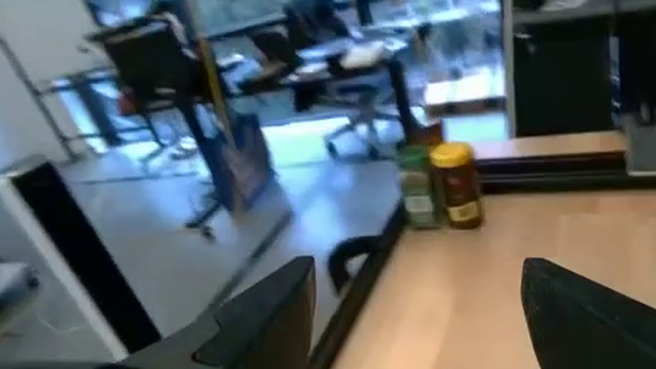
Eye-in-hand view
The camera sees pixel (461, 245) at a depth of 0.563 m.
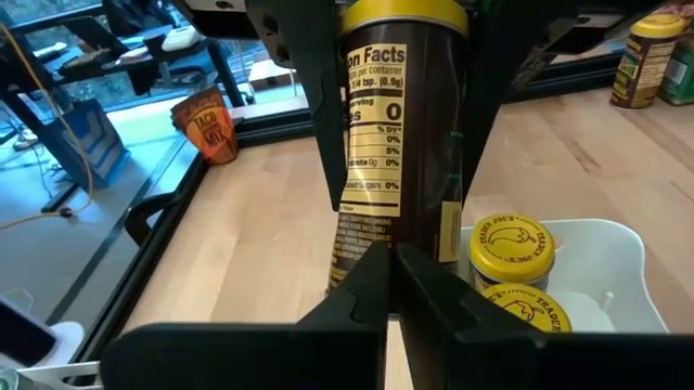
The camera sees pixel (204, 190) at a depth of 0.535 m.
